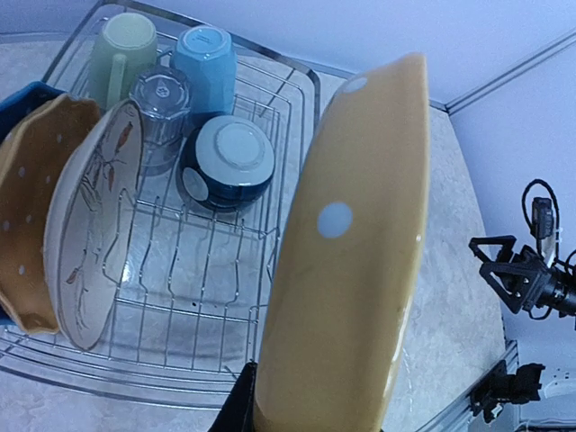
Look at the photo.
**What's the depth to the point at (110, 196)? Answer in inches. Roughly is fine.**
Maybe 10 in.

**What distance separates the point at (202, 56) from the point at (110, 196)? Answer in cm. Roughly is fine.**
Just about 16 cm.

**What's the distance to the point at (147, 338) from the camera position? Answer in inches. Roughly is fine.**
Around 12 in.

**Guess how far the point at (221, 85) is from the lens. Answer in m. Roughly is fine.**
Its depth is about 0.33 m.

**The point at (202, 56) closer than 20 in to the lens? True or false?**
true

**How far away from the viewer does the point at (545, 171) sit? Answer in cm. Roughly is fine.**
It's 64 cm away.

